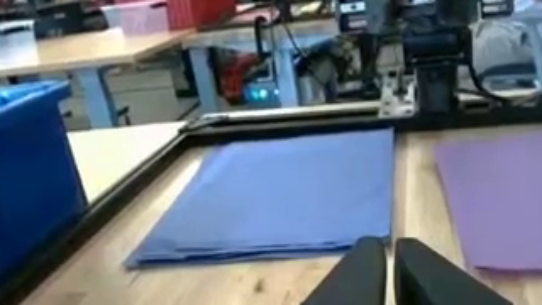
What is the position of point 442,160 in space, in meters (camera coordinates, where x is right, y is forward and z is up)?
(0.201, 0.622, -0.009)

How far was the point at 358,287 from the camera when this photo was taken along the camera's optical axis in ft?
0.262

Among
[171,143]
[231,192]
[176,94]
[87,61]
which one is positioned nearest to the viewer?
[231,192]

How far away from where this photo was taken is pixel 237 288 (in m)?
0.449

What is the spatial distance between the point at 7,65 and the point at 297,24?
43.74 inches

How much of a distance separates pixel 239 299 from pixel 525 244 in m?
0.236

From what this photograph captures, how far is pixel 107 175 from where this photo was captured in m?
0.759

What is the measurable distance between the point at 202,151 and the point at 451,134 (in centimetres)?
34.8

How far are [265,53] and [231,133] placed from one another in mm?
1526

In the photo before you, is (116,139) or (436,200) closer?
(436,200)

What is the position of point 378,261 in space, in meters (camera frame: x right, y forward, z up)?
(0.018, 0.091, -0.019)

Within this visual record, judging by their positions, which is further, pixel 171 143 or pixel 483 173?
pixel 171 143

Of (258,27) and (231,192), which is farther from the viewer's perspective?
(258,27)

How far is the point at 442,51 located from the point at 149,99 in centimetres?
316.6

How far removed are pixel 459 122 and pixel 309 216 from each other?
0.293 metres

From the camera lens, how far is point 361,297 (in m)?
0.076

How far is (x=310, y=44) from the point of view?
225.9cm

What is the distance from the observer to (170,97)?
3663 mm

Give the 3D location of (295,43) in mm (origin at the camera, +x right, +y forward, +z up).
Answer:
(107, 2261, 445)

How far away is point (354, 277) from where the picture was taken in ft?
0.273

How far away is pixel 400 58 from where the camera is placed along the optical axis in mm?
720

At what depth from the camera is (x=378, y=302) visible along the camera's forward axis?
0.245 feet

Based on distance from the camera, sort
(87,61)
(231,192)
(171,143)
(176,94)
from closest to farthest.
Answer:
(231,192) < (171,143) < (87,61) < (176,94)
